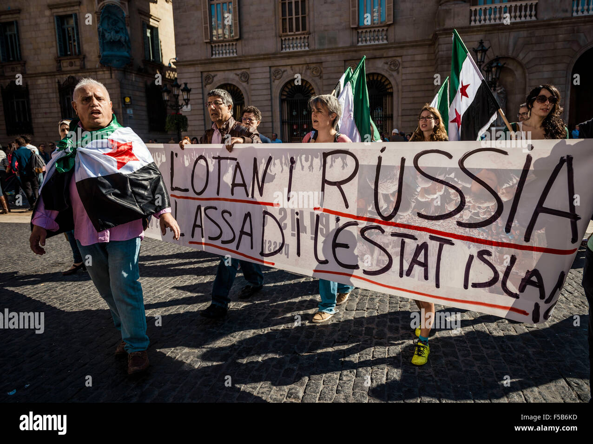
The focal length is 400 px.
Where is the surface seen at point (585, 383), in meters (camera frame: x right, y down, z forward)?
(1.97, 1.10, 2.69)

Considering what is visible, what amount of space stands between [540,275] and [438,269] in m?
0.62

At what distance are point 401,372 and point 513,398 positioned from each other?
2.37ft

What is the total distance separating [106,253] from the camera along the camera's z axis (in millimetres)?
3007

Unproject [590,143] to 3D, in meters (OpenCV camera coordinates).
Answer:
(1.65, -0.44, 2.21)

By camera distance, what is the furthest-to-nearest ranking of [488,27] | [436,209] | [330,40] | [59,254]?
[330,40] > [488,27] > [59,254] > [436,209]

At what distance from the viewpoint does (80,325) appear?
3856 millimetres

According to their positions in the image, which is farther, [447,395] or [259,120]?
[259,120]

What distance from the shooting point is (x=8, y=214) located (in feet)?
37.8

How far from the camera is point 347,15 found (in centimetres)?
1869

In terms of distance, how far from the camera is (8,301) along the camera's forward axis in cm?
454

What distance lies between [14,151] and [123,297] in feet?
35.8

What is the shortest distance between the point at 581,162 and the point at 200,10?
73.3ft

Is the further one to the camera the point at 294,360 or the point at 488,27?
the point at 488,27

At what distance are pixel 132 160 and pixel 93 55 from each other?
1003 inches

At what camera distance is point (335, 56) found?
62.4 ft

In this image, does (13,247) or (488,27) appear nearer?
(13,247)

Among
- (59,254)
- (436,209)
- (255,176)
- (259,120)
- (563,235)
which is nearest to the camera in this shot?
(563,235)

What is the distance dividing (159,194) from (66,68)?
26625mm

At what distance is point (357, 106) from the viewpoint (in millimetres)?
6808

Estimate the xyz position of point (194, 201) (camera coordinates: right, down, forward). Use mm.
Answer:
(-1060, -211, 4107)

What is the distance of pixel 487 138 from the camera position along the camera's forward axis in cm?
1098

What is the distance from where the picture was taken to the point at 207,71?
2077cm
